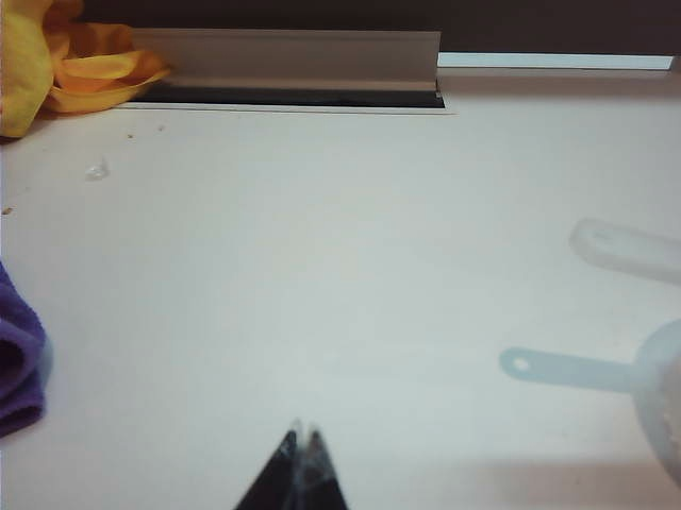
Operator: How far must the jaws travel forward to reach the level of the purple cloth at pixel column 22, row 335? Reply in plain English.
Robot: Measured along the approach axis, the fingertips are short of the purple cloth at pixel column 22, row 335 by 12.2 centimeters.
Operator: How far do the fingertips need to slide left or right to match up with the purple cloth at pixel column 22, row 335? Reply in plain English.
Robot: The lateral move that lines the hand up with the purple cloth at pixel column 22, row 335 is 15.1 centimeters to the left.
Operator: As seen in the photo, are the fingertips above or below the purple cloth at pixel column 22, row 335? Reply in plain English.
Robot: In the photo, the fingertips are below the purple cloth at pixel column 22, row 335.
